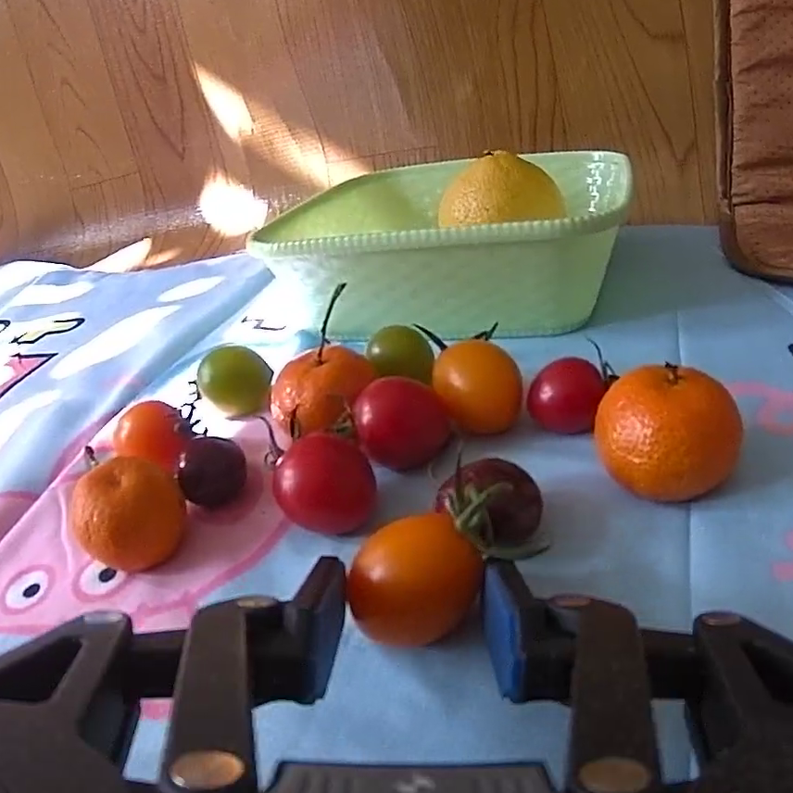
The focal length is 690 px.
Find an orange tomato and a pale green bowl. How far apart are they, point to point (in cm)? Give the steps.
Orange tomato: pixel (413, 591), depth ≈ 13.5 cm
Pale green bowl: pixel (453, 277), depth ≈ 27.8 cm
Offset across the image ≈ 9.2 cm
Depth offset = 27.8 − 13.5 = 14.3 cm
Total distance = √(offset across the image² + depth offset²) = √(9.2² + 14.3²) = 17.0 cm
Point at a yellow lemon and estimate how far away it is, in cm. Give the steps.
Pixel: (501, 189)
Edges: (444, 192), (555, 182)
Size in the image = √((555 − 444)² + (192 − 182)²) = 111 px
True size ≈ 5.8 cm
Depth = focal length × true size / size in the image = 690 × 5.8 / 111 = 36.1 cm
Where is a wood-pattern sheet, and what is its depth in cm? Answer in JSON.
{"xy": [288, 1], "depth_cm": 42.2}
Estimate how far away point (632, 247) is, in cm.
37.7
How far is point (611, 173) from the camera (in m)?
0.364
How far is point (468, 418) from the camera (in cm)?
22.7
